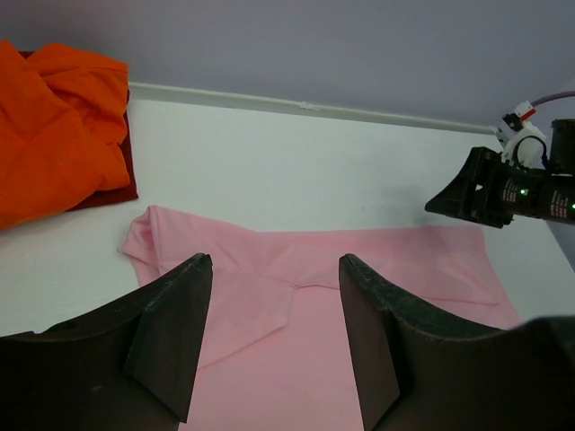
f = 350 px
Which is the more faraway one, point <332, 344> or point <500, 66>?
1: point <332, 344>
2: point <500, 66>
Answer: 2: point <500, 66>
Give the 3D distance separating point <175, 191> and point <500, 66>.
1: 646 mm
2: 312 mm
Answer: 1: 646 mm
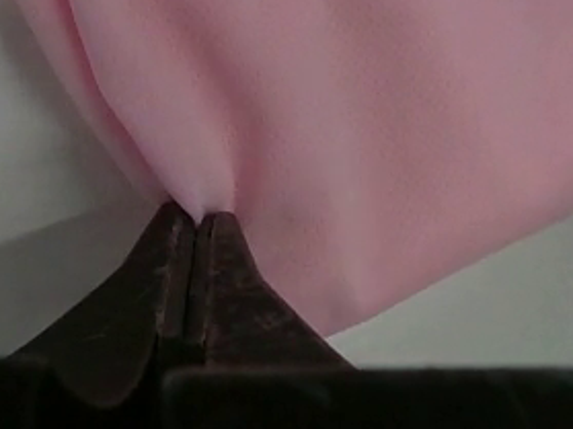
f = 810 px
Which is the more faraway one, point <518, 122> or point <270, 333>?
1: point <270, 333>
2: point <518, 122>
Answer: 2: point <518, 122>
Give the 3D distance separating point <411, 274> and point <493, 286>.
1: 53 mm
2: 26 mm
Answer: 1: 53 mm
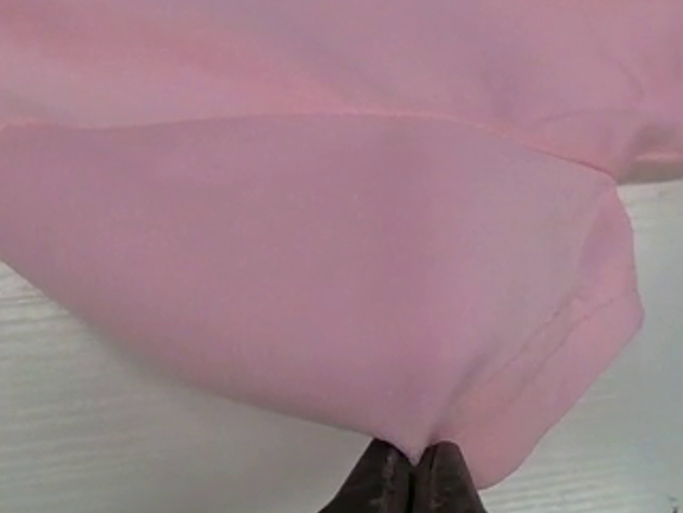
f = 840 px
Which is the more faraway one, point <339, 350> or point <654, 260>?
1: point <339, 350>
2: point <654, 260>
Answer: 2: point <654, 260>
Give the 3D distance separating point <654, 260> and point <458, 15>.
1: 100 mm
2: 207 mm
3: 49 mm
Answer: 1: 100 mm
